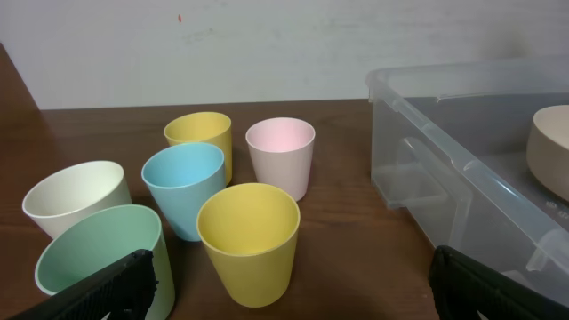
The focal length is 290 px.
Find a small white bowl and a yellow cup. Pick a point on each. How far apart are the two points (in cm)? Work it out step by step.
Small white bowl: at (548, 142), depth ≈ 29.5 cm
Yellow cup: at (250, 214), depth ≈ 25.2 cm
Gap in the image plane ≈ 30.9 cm
Depth gap = 29.5 - 25.2 = 4.3 cm
Straight-line distance = √(gap in the image plane² + depth gap²) = √(30.9² + 4.3²) = 31.2 cm
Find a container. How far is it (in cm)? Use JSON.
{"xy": [455, 110], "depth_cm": 35.2}
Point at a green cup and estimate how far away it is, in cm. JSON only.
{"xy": [121, 229], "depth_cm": 23.2}
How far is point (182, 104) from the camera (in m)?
0.597
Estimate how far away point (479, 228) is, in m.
0.189
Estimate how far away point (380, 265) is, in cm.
27.2
